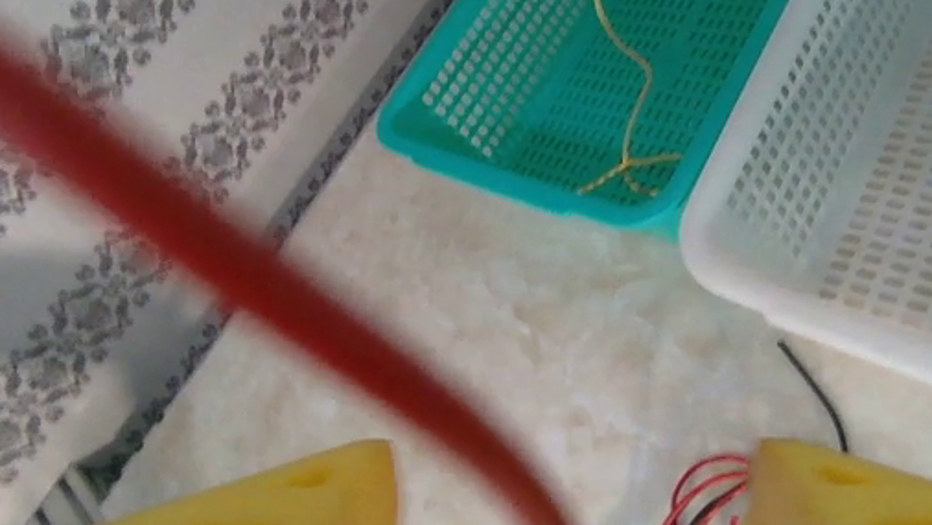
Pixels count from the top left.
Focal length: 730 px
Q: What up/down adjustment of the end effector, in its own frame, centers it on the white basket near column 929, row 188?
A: 4.1 inches down.
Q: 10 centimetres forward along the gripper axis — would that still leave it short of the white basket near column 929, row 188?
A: Yes.
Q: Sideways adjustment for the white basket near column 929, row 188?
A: 8.3 inches right.
